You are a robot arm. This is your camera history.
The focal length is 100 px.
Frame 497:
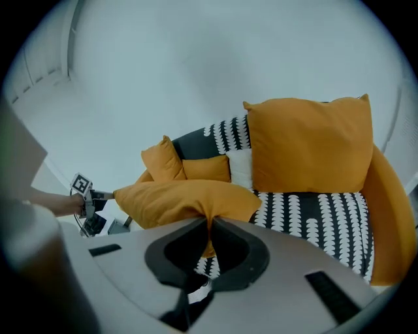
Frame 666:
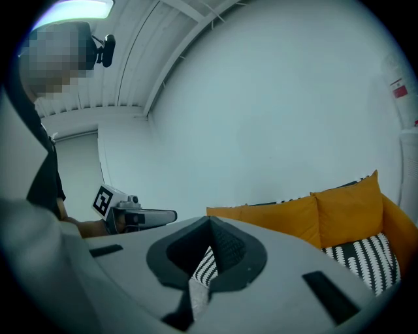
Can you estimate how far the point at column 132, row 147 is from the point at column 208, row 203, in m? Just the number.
1.598

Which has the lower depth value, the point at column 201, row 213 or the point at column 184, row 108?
point at column 184, row 108

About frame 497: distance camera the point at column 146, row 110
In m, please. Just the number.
0.627

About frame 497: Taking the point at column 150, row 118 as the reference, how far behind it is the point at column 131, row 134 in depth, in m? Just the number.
0.261

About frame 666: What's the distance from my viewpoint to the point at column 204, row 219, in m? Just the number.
0.100

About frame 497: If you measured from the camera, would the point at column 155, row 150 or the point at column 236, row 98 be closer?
point at column 236, row 98

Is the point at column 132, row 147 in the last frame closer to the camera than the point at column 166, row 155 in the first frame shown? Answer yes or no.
no

